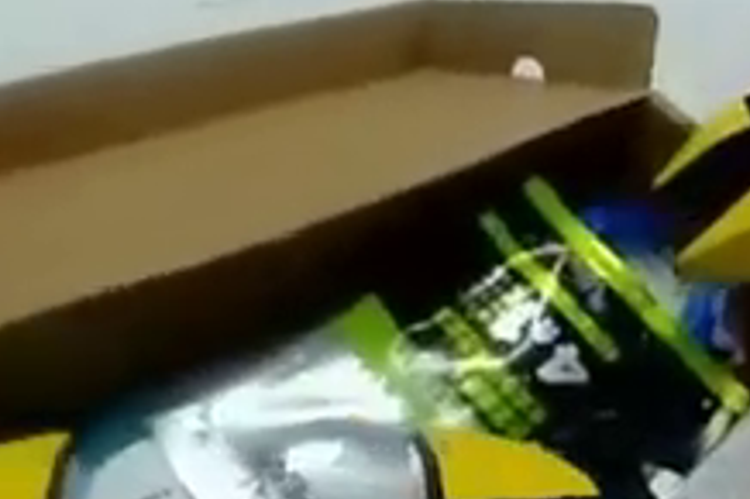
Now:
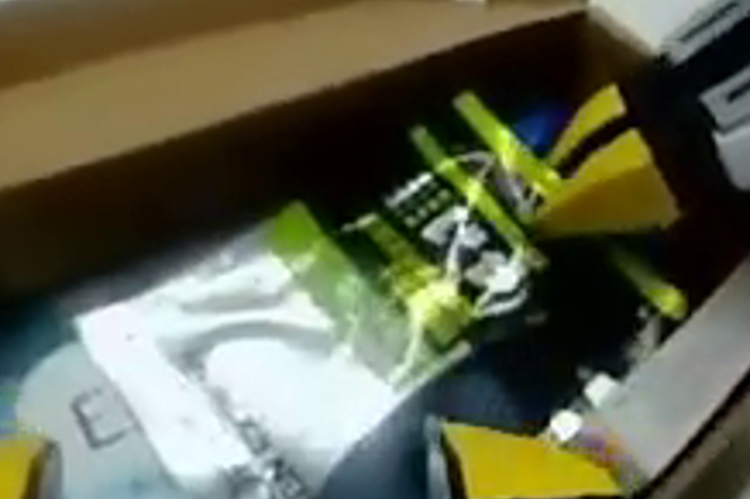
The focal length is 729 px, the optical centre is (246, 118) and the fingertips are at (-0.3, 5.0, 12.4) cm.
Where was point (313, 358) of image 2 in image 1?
[386, 457]
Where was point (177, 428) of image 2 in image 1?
out of view
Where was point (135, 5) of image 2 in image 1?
[193, 76]
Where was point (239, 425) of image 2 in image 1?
out of view
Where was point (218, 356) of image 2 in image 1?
[292, 456]
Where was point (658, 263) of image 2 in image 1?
[723, 357]
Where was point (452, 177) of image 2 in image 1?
[526, 270]
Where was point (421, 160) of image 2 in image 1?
[494, 251]
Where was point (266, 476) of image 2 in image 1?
out of view
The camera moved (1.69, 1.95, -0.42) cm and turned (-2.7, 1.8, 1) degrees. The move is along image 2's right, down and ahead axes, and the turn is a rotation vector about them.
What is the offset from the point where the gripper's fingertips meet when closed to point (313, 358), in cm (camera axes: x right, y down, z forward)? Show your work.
Match in image 1: (386, 457)
Lens distortion: too large to triangulate
Depth ≈ 20.7 cm
Right of the camera ≈ 2.0 cm
Down from the camera ≈ 7.1 cm
From the fingertips = (right, down, depth) − fingertips = (2.0, 7.1, 20.7) − (-0.3, 5.0, 12.4) = (2.3, 2.1, 8.3) cm
Would the fingertips close on that exact spot? no
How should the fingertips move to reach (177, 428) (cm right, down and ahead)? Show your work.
Match in image 1: out of view, so can't triangulate
Depth ≈ 19.1 cm
Right of the camera ≈ -1.9 cm
Down from the camera ≈ 8.7 cm
From the fingertips = (right, down, depth) − fingertips = (-1.9, 8.7, 19.1) − (-0.3, 5.0, 12.4) = (-1.6, 3.7, 6.7) cm
Would the fingertips close on that exact spot? no
